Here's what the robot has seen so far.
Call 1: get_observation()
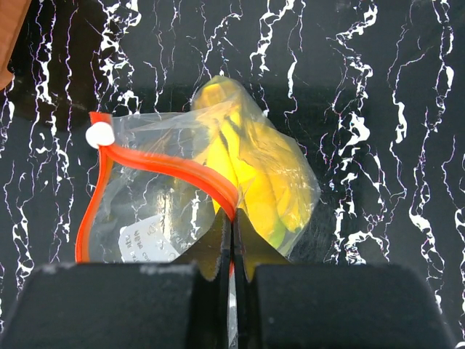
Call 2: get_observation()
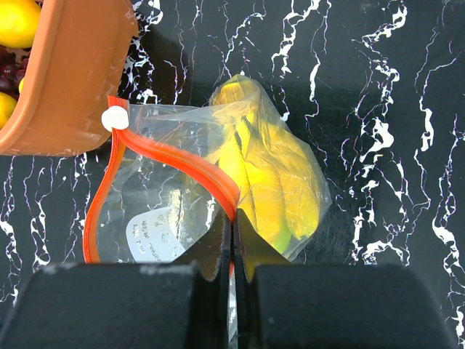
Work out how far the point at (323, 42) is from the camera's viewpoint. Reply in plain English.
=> 0.366 meters.
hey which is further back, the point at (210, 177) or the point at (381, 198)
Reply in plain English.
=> The more distant is the point at (381, 198).
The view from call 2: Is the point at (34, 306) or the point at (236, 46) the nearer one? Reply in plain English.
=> The point at (34, 306) is the nearer one.
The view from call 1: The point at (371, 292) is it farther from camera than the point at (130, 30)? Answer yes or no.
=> No.
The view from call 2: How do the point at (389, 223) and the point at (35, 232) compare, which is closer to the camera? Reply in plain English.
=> The point at (389, 223) is closer.
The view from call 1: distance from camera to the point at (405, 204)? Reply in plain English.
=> Looks like 0.361 meters.
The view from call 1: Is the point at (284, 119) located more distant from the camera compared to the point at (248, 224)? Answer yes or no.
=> Yes.
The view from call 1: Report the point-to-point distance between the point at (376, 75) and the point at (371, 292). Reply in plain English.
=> About 0.401 meters, straight-line.
